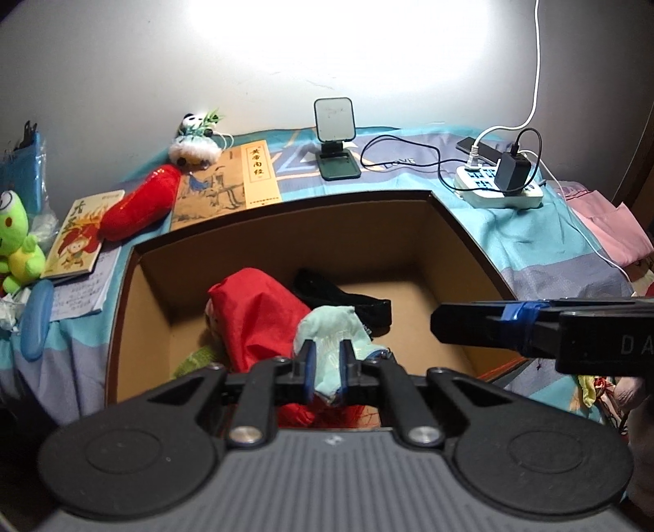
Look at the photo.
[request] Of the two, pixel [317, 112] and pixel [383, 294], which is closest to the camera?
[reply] pixel [383, 294]
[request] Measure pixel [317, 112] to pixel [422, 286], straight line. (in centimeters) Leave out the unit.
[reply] 34.7
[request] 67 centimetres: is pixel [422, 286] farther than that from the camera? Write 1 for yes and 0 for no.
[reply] 0
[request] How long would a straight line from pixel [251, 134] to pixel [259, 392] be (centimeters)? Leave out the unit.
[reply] 60.8
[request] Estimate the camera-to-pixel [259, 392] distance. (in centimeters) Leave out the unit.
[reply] 7.9
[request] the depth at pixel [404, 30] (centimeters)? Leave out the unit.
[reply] 45.7
